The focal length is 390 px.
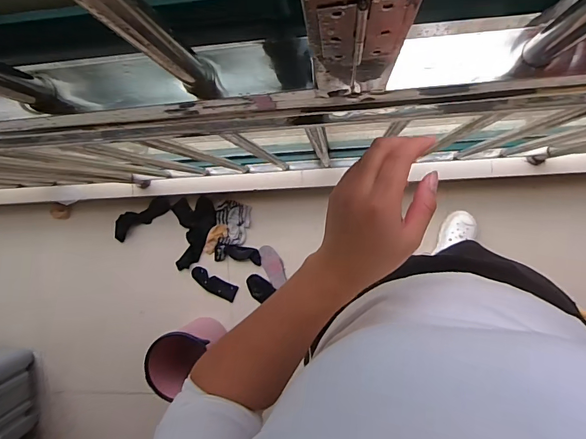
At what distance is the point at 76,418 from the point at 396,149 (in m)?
1.780

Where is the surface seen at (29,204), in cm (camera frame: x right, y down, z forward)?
(-98.0, -5.6, 145.4)

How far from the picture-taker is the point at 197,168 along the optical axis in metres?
1.211

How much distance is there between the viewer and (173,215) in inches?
60.23

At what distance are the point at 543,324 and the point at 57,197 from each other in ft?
4.791

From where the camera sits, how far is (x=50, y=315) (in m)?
1.536

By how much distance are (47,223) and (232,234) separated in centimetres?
79.2

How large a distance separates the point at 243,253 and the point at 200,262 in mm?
166

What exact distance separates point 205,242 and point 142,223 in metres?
0.260

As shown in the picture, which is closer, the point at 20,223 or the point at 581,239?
the point at 581,239

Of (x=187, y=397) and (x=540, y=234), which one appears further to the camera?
(x=540, y=234)

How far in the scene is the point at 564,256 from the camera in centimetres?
139.4

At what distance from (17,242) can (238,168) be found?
44.37 inches

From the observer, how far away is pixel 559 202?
4.476 ft

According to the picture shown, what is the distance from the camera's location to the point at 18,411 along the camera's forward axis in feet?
4.616

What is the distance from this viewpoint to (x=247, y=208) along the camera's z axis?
142.3 cm

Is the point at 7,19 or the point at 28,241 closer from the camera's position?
the point at 7,19

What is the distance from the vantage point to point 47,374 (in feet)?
4.896

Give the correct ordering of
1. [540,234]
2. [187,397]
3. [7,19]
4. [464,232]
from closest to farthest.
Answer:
[187,397]
[7,19]
[464,232]
[540,234]

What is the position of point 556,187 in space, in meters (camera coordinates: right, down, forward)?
(0.918, -0.113, 1.348)

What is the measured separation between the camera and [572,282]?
1.390 metres

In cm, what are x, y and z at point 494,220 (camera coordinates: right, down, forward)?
(75.8, 0.2, 145.6)

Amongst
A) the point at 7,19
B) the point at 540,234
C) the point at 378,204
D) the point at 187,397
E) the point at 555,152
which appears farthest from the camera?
the point at 540,234
